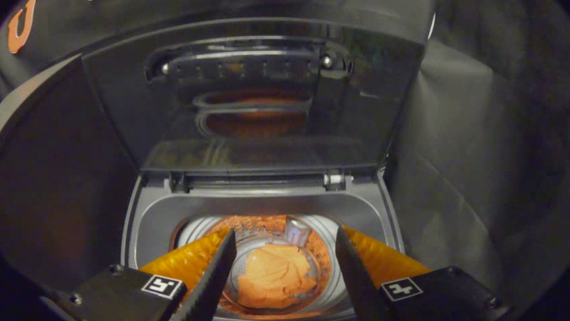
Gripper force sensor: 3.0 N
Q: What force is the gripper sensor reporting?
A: 3.0 N
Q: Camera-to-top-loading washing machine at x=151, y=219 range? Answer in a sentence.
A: The camera is 0.277 m from the top-loading washing machine at x=151, y=219.
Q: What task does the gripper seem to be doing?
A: Reaching into the open machine
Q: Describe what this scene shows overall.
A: A gripper with two fingers reaches towards a grey machine whose dark, glossy lid is raised. Through the opening, a rounded interior can be seen with orange material and a small silvery item inside. The surroundings are mostly dark.
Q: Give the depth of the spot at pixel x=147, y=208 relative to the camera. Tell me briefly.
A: 0.272 m from the camera.
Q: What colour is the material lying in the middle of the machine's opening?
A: Orange
